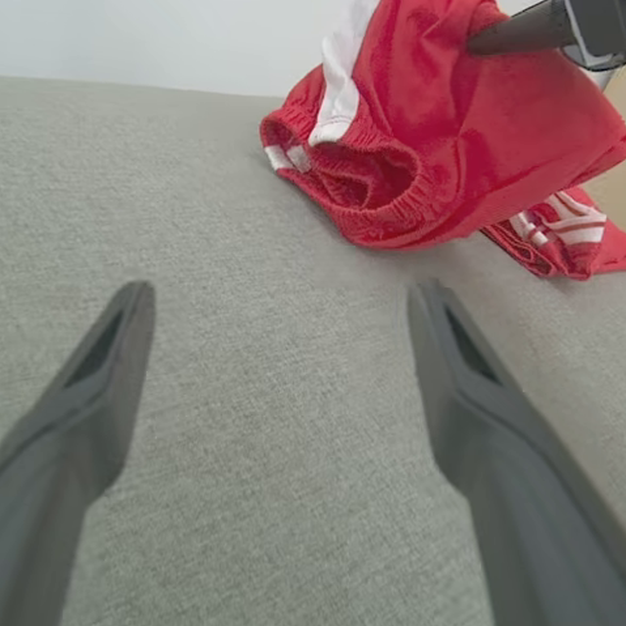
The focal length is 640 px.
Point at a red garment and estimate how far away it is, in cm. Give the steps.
Location: (425, 136)
Edges: (342, 233), (503, 55)
Size in pixels = √((503 − 342)² + (233 − 55)²) = 240 px
Real size ≈ 12.5 cm
Depth = focal length × real size / size in pixels = 640 × 12.5 / 240 = 33.3 cm
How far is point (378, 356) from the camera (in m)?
0.28
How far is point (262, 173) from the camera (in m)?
0.38
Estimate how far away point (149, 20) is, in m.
0.66
